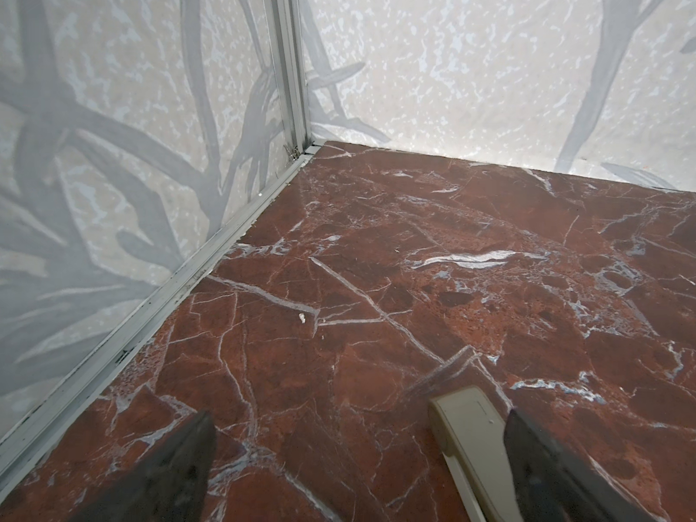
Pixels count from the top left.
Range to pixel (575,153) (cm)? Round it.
37 cm
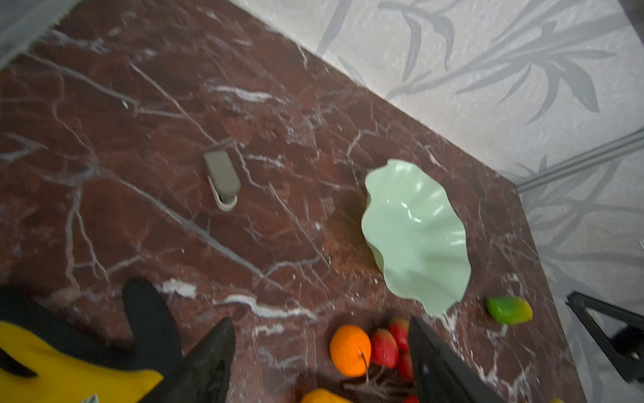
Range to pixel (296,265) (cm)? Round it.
30 cm
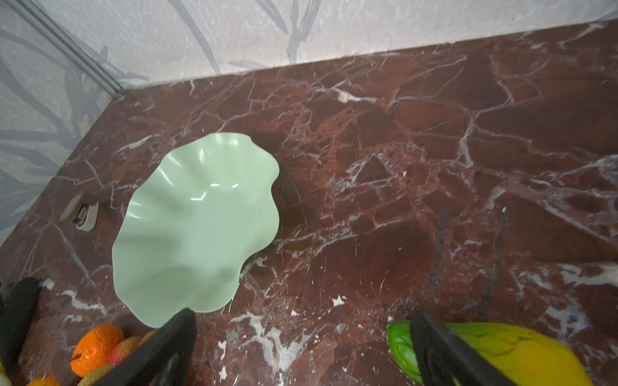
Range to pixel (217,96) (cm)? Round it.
47 cm
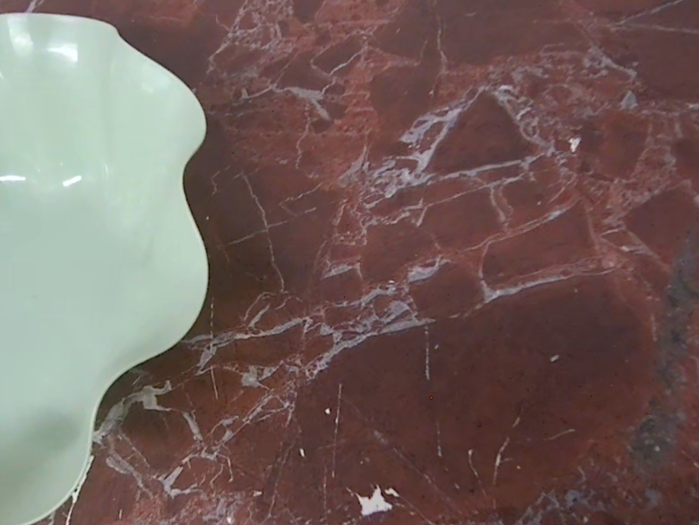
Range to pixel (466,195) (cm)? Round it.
27 cm
